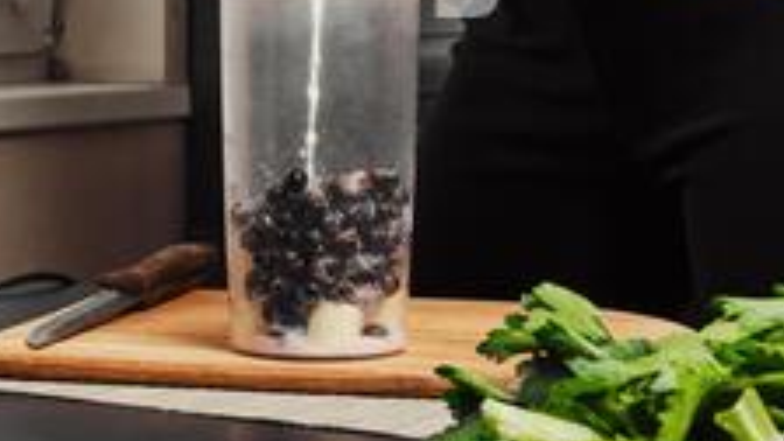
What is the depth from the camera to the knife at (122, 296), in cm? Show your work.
Edges: (26, 335), (220, 256)
Actual size parallel to the image plane ≈ 10.8 cm
Size in pixels = √((220 - 26)² + (335 - 256)²) = 209 px
Focal length ≈ 1940 px
Depth = focal length × actual size / size in pixels = 1940 × 10.8 / 209 = 100.2 cm
